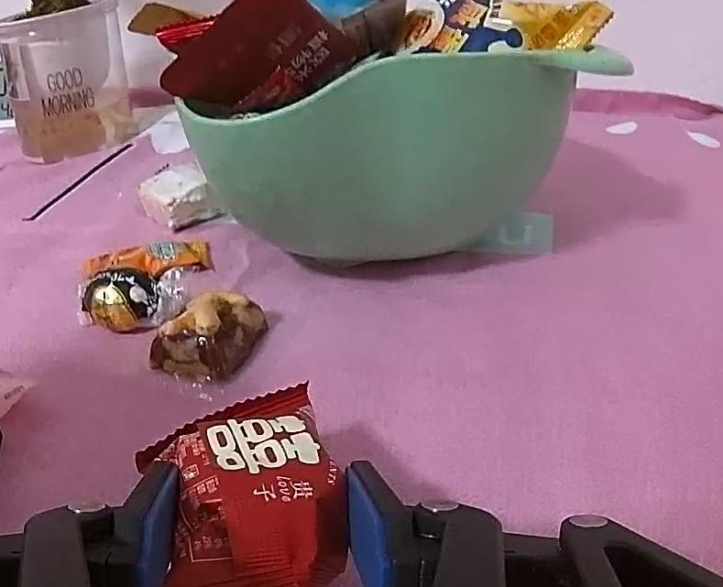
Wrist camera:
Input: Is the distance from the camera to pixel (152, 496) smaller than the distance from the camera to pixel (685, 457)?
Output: yes
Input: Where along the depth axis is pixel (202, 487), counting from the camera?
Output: 12.6 centimeters
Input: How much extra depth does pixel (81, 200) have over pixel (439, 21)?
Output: 11.0 centimeters
